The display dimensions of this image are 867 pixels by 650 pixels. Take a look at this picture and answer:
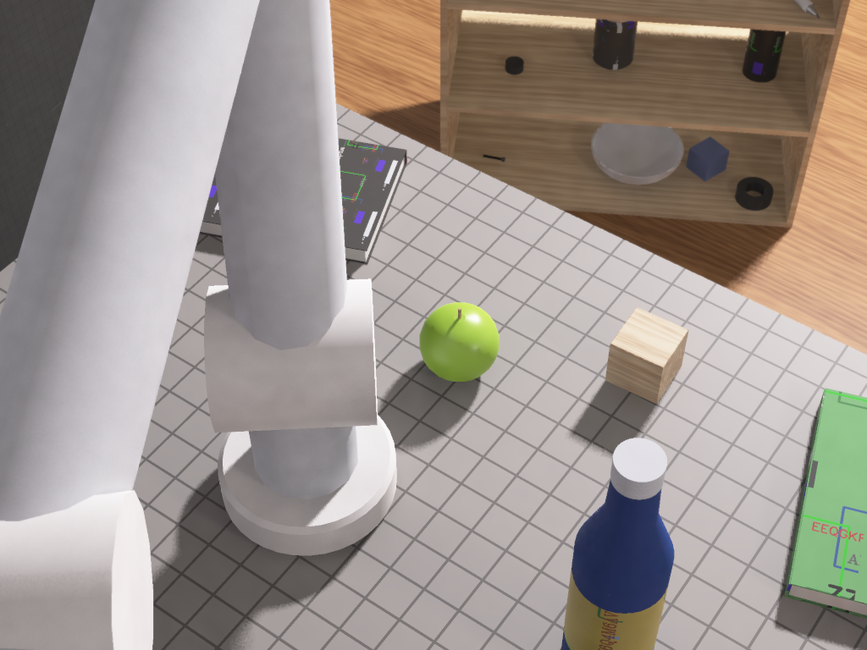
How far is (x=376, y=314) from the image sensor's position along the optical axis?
1.179m

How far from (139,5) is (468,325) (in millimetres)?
483

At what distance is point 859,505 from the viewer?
1.033m

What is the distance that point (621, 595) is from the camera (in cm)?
85.3

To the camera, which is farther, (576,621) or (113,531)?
(576,621)

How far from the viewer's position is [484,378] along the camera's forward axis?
113.4cm

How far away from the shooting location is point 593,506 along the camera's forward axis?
1.056m

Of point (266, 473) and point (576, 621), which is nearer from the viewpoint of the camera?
point (576, 621)

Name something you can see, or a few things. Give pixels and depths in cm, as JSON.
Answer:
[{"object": "cube", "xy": [646, 355], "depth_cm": 109.1}]

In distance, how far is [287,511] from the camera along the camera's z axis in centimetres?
101.2

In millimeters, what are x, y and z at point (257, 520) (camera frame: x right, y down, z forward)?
(-123, 136, 1010)

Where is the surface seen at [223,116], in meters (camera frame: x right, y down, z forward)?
(-0.099, -0.099, 0.683)

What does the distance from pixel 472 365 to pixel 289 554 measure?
19.9cm

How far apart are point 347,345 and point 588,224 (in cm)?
39.6

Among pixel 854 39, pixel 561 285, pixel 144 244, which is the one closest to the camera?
pixel 144 244

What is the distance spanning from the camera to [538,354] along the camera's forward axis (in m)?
1.151

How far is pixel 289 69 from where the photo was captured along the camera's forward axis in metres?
0.808

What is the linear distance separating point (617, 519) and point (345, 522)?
0.251m
